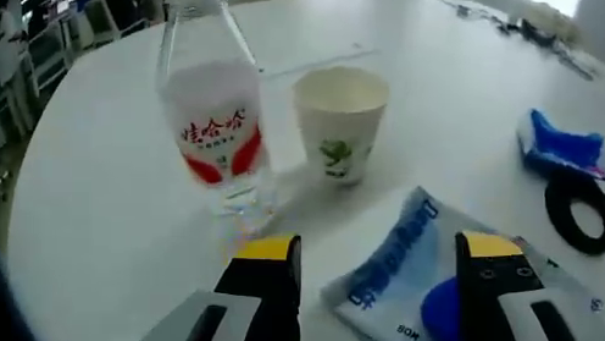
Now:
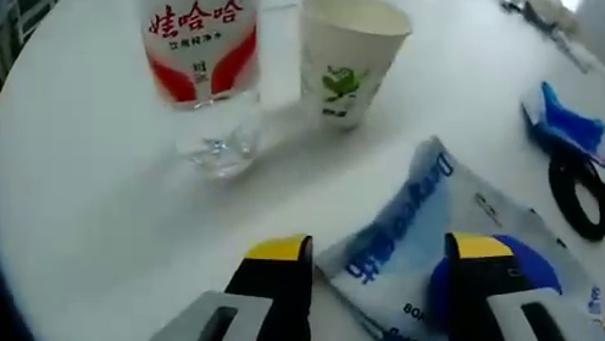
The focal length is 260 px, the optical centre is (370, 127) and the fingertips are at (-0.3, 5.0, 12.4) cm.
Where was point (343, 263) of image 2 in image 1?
[346, 294]
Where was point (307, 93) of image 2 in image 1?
[311, 159]
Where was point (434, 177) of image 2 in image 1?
[421, 221]
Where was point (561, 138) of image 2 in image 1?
[554, 162]
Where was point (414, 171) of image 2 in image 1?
[402, 217]
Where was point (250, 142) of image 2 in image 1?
[270, 200]
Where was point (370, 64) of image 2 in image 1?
[358, 134]
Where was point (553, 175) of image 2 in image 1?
[549, 198]
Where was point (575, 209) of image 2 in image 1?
[571, 228]
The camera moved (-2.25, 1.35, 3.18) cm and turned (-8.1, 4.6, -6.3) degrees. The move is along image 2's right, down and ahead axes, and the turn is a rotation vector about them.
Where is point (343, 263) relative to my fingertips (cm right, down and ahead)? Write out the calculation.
Same point in image 1: (346, 294)
Lens distortion: too large to triangulate
Estimated depth: about 10.8 cm
Right of the camera: about -1.2 cm
Down from the camera: about 6.3 cm
From the fingertips = (right, down, depth) - fingertips = (-1.2, 6.3, 10.8) - (-0.3, 5.0, 12.4) = (-0.9, 1.3, -1.6) cm
If I closed now, would that point be between the fingertips? maybe
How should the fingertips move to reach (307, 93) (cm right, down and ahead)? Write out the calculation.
Same point in image 1: (311, 159)
Lens distortion: small
Without the rotation = (311, 159) rotated by (8.1, -4.6, 6.3) degrees = (288, 115)
Shift in y = 115 - 93 = 22 px
Pixels from centre = 115 - 127 = -12 px
Depth = (focal length * move down - pixels from centre * move ahead) / shift = (260 * 1.35 - (-12) * 3.18) / 22 = (351 - (-38.16)) / 22 = 389.16 / 22 = 17.7 cm
Right of the camera = (x - centre x) * depth / focal length = (307 - 370) * 17.7 / 260 = -4.3 cm
Down from the camera = (y - centre y) * depth / focal length = (93 - 127) * 17.7 / 260 = -2.3 cm
From the fingertips = (right, down, depth) - fingertips = (-4.3, -2.3, 17.7) - (-0.3, 5.0, 12.4) = (-4.0, -7.3, 5.3) cm
If I closed now, would that point be between the fingertips? no
